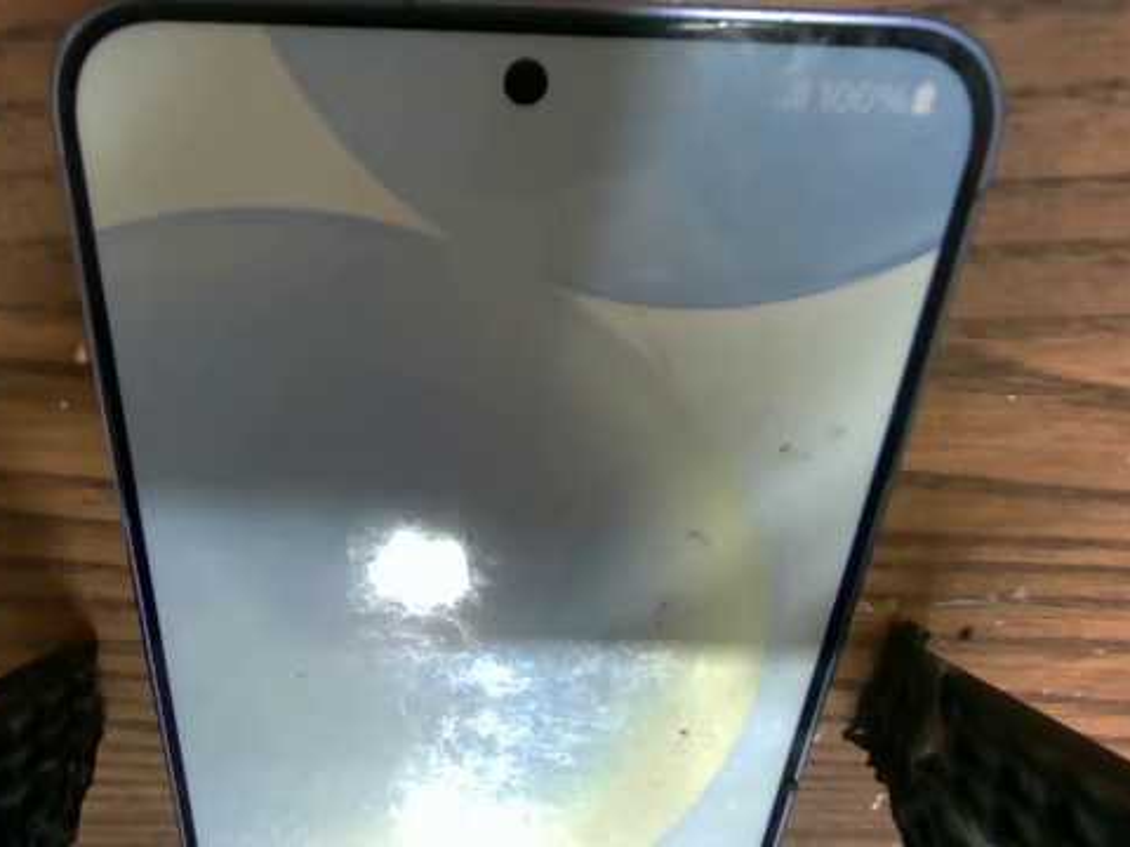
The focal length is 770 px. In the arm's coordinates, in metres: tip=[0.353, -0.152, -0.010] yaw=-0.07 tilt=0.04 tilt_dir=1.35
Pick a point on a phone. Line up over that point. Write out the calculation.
Phone: pixel (519, 257)
Going straight down, the gripper lands at: (453, 696)
Error right in the picture ≈ 0.005 m
Error up in the picture ≈ 0.055 m
Picture right, in the arm's axes = (cos(yaw), sin(yaw)) = (cos(-0.07), sin(-0.07)) = (0.998, -0.070)
Picture up, in the arm's axes = (-sin(yaw), cos(yaw)) = (0.070, 0.998)
Move = error right · picture right + error up · picture up = 0.005 · (0.998, -0.070) + 0.055 · (0.070, 0.998) = (0.009, 0.055) m
Target = tip + move = (0.353, -0.152) + (0.009, 0.055) = (0.362, -0.097) m
Length of the move = √(0.009² + 0.055²) = 0.056 m
Already lined up (within 0.02 m)? 0.056 ≥ 0.02, so no
